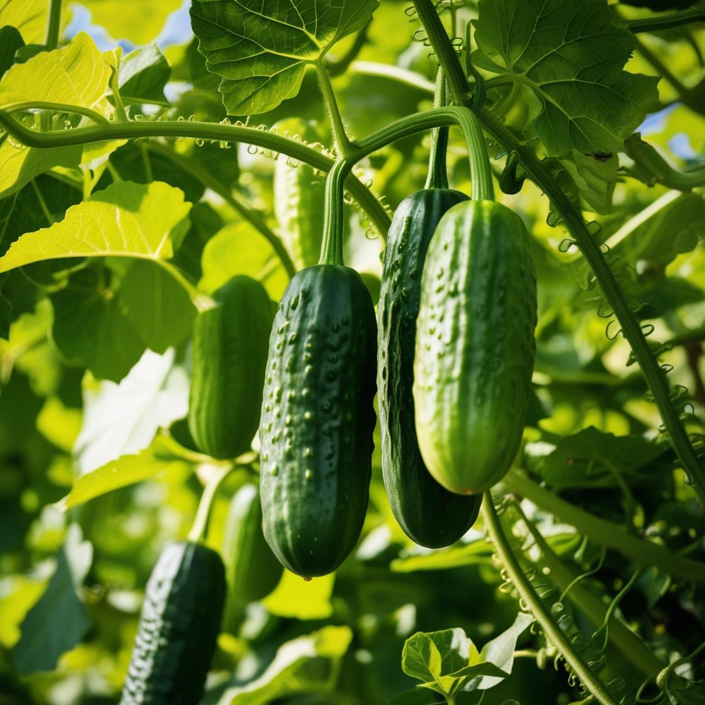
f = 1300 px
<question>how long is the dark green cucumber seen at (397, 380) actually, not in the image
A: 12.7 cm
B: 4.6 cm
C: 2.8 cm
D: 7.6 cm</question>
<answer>A</answer>
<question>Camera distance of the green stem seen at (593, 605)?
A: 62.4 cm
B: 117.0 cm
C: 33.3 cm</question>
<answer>A</answer>
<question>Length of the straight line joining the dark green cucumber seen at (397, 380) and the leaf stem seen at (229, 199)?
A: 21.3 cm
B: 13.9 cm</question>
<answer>A</answer>
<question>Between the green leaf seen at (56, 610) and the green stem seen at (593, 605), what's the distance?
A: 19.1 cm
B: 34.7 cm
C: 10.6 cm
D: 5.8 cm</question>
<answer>B</answer>
